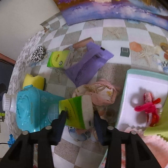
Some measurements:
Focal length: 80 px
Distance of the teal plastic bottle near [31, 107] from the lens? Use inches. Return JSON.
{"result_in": 3.5}
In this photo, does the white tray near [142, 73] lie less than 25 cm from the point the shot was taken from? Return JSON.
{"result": true}
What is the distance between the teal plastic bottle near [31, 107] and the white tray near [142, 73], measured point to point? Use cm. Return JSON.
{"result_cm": 17.4}
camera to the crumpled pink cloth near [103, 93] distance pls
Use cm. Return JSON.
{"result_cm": 12.6}
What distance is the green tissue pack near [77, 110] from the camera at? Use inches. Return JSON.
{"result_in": 3.9}
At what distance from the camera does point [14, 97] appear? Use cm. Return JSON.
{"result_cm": 15.6}
